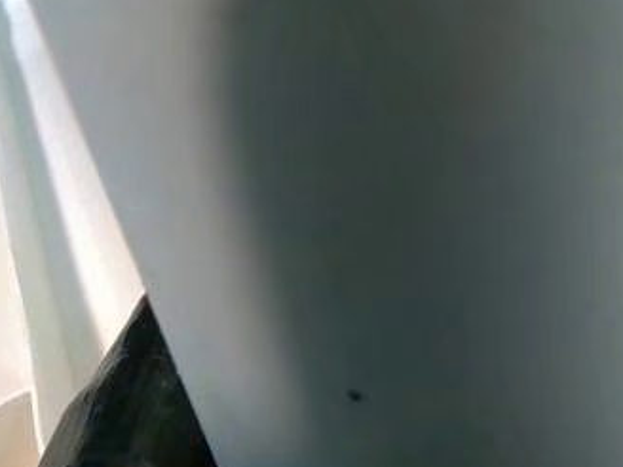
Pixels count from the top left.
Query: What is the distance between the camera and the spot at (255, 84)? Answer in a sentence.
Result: The estimated depth of the spot at (255, 84) from the camera is 4.8 centimeters.
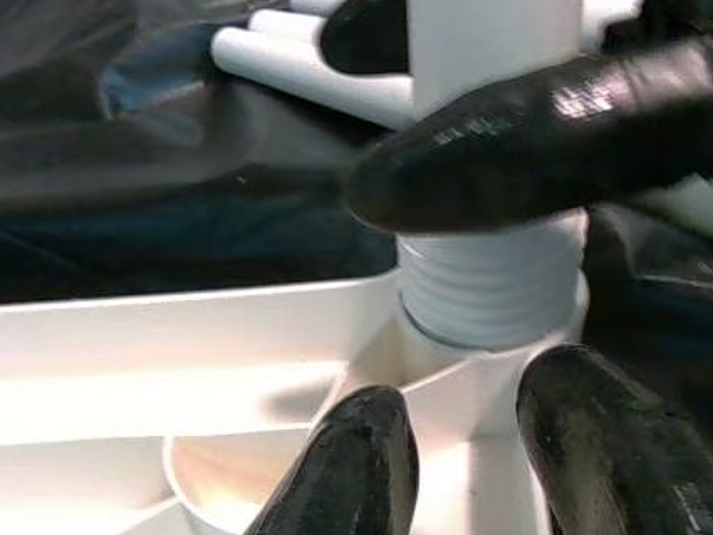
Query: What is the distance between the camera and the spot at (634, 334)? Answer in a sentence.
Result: The estimated depth of the spot at (634, 334) from the camera is 21.5 centimeters.
